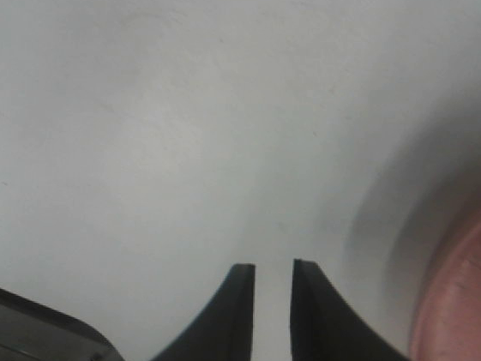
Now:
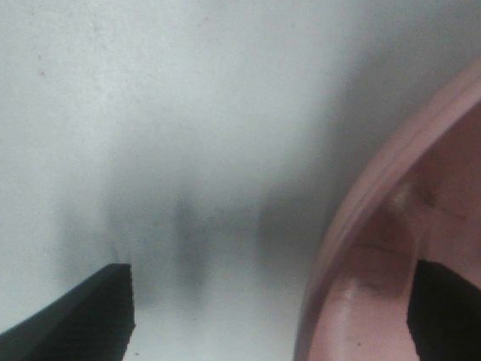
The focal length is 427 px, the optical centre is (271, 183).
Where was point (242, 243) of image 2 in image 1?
[411, 260]
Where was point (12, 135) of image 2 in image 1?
[312, 175]
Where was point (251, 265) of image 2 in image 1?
[413, 275]
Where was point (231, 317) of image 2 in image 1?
[392, 306]
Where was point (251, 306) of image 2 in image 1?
[406, 301]
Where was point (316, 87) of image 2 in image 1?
[472, 182]
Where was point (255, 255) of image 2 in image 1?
[417, 269]
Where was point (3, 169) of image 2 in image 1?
[301, 191]
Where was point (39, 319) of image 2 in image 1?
on the gripper
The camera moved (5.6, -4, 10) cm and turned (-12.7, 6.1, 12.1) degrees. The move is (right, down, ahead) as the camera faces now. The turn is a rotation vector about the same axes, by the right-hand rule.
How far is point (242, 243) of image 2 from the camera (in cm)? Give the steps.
In image 1: (411, 260)
Lens distortion: small
Corrected for the turn = (411, 260) rotated by (12.7, -6.1, -12.1) degrees = (364, 139)
Disparity in x = 364 - 242 = 122 px
Pixels from centre = 364 - 271 = 93 px
Depth = (focal length * move right - pixels from centre * move ahead) / disparity = (427 * 5.6 - 93 * 10) / 122 = (2391.2 - 930) / 122 = 1461.2 / 122 = 12.0 cm
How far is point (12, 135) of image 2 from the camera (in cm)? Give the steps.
In image 1: (312, 175)
Lens distortion: small
Corrected for the turn = (312, 175) rotated by (12.7, -6.1, -12.1) degrees = (254, 75)
Disparity in x = 254 - 12 = 242 px
Pixels from centre = 254 - 271 = -17 px
Depth = (focal length * move right - pixels from centre * move ahead) / disparity = (427 * 5.6 - (-17) * 10) / 242 = (2391.2 - (-170)) / 242 = 2561.2 / 242 = 10.6 cm
